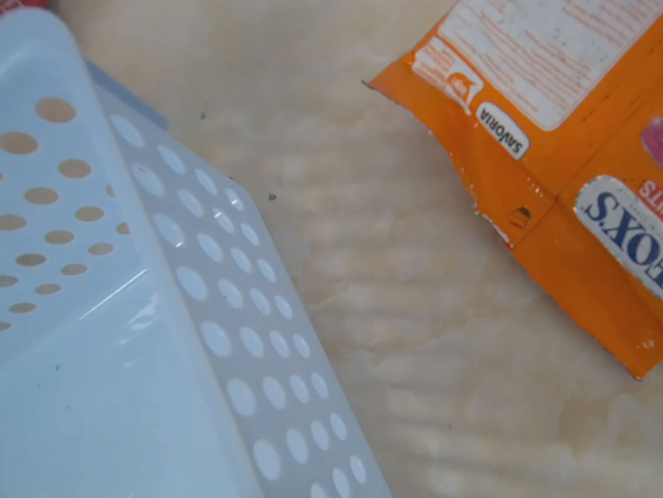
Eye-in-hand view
The distance of the orange bag near (596,188) from pixel (129,190) is about 12.8 centimetres.
The distance of pixel (211,59) from pixel (185,455) is about 16.3 centimetres.
The distance of pixel (474,494) from pixel (93,181) is about 15.9 centimetres.
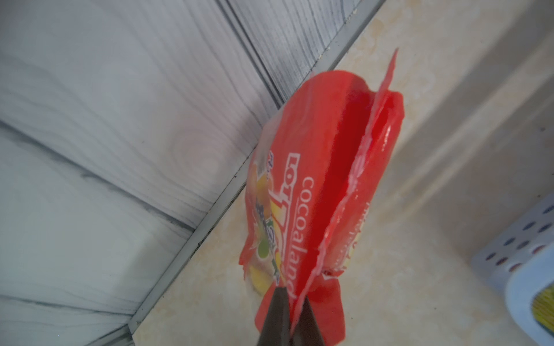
The distance of pixel (432,207) from pixel (391,46) is about 15.1 centimetres.
The distance of pixel (196,331) from pixel (289,77) is about 33.7 centimetres.
The distance of pixel (507,242) from pixel (431,260) is about 5.0 centimetres.
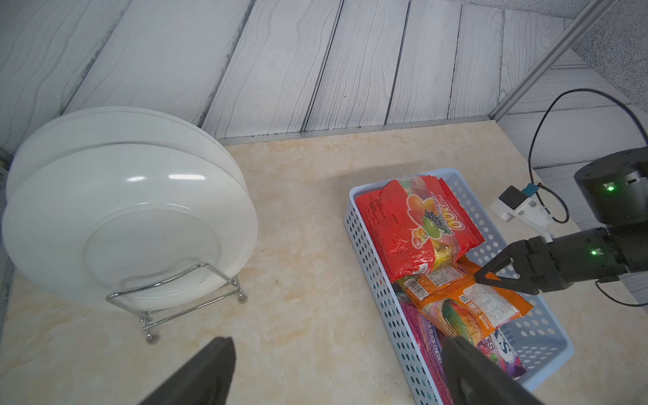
The distance of pixel (168,180) from the plates near (129,210) is about 3.8 centimetres.
The distance of pixel (401,377) from pixel (303,29) is about 53.4 centimetres.
The distance of pixel (595,274) from pixel (313,68) is about 49.4 centimetres.
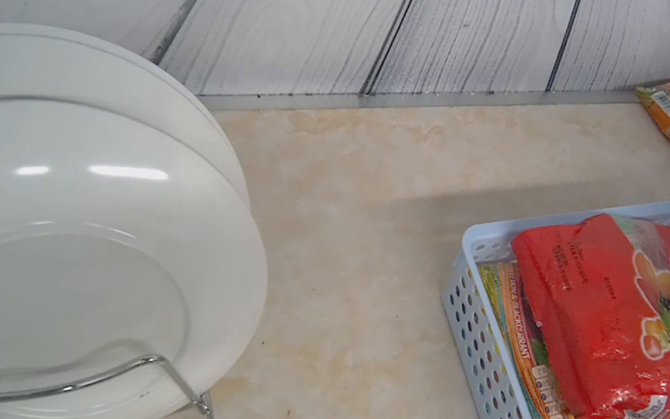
The distance of pixel (278,101) from the red bag near (614,316) is about 35.3 centimetres.
The distance of pixel (486,356) from pixel (36,37) is about 32.0 centimetres.
The distance of pixel (0,279) from pixel (391,30) is about 39.5 centimetres.
